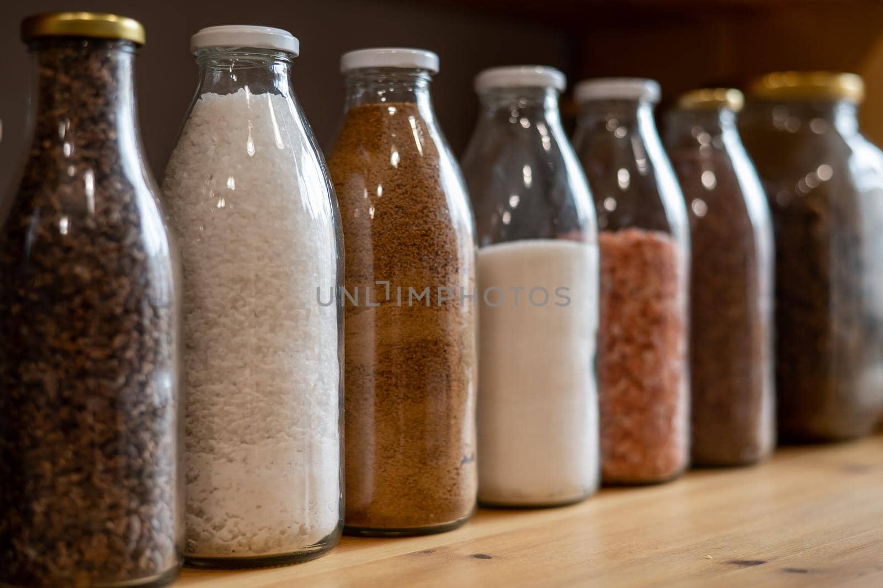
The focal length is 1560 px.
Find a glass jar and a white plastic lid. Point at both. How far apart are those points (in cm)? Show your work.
Glass jar: pixel (255, 308), depth ≈ 75.9 cm
White plastic lid: pixel (245, 38), depth ≈ 77.8 cm
Difference across the image ≈ 13.4 cm
Depth difference = 77.8 - 75.9 = 1.9 cm
Distance = √(difference across the image² + depth difference²) = √(13.4² + 1.9²) = 13.5 cm
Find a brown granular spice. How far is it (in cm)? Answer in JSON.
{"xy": [403, 337], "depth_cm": 82.3}
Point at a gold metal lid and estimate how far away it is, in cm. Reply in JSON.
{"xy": [82, 26], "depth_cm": 70.5}
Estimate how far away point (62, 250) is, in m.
0.697
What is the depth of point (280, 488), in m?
0.769
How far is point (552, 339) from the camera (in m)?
0.900
